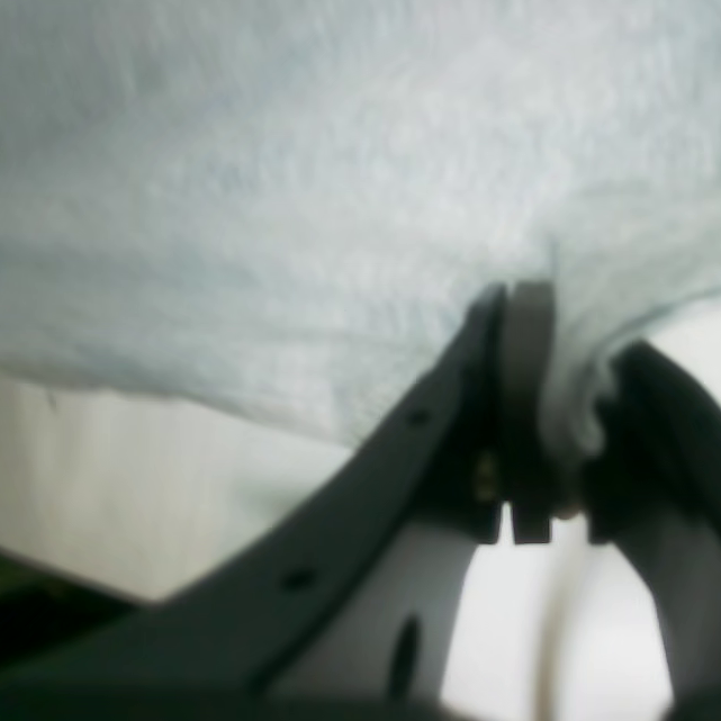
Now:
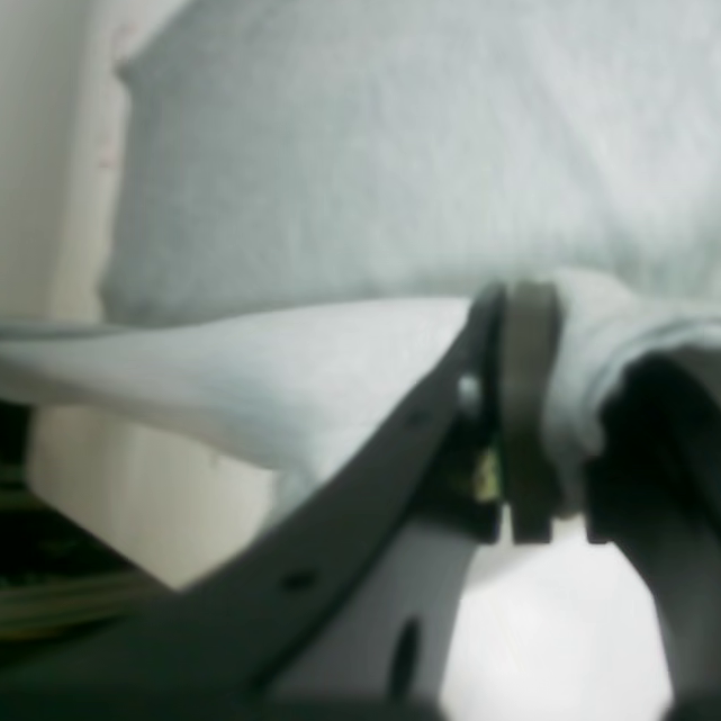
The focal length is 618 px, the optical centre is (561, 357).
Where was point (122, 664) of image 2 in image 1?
on the gripper
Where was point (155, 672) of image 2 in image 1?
on the gripper
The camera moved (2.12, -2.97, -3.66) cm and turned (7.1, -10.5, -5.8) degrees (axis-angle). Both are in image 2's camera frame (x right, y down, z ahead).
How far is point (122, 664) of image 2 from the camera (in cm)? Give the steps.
In image 1: it moves with the camera, so can't triangulate
Estimated depth: about 4.8 cm
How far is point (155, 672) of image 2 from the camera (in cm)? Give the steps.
In image 1: it moves with the camera, so can't triangulate
Estimated depth: about 4.7 cm
